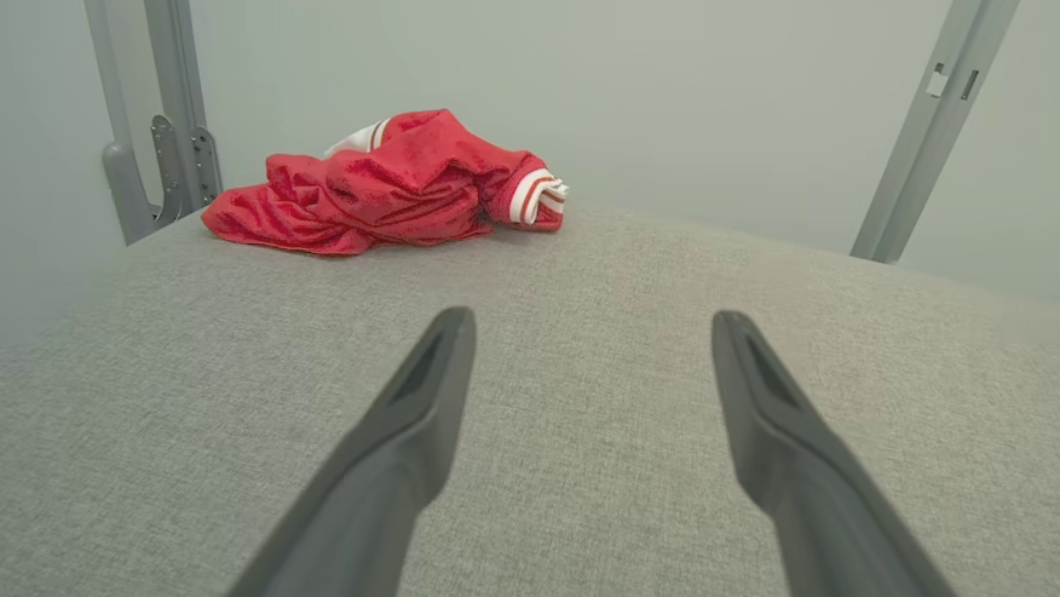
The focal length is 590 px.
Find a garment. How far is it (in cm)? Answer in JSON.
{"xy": [412, 185], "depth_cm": 35.3}
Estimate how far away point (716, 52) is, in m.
0.72
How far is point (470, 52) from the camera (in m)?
0.78
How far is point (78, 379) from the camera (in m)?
0.26
